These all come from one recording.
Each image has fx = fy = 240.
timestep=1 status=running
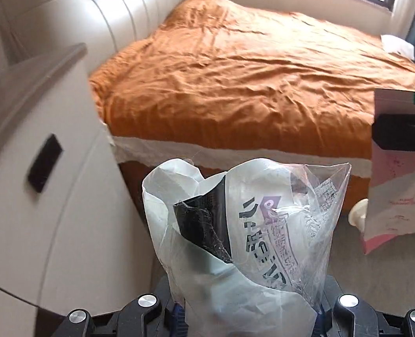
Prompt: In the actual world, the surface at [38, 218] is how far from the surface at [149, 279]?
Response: ~0.583 meters

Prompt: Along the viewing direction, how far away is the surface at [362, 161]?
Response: ~0.630 meters

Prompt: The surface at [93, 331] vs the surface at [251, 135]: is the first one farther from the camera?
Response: nope

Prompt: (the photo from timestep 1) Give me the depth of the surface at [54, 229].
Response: ~0.282 meters

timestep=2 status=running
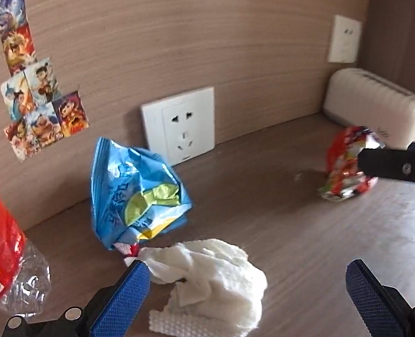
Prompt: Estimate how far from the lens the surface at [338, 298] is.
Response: ~0.149 meters

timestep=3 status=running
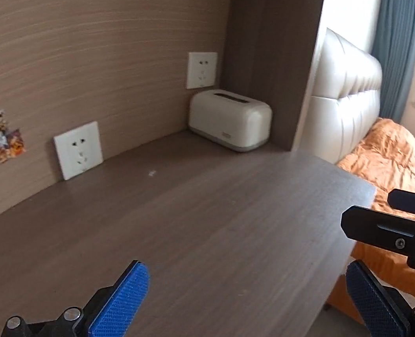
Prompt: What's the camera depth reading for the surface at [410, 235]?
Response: ~0.077 meters

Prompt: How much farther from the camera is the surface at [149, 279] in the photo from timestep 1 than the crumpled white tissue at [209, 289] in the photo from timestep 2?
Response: 0.596 meters

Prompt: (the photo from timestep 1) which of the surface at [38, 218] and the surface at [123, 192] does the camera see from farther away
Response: the surface at [123, 192]

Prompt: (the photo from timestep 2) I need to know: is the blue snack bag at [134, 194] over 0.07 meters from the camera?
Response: yep

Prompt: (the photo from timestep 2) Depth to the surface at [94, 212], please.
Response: ~0.177 meters

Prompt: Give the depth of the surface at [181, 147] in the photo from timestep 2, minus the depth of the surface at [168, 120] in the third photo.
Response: -0.248 meters

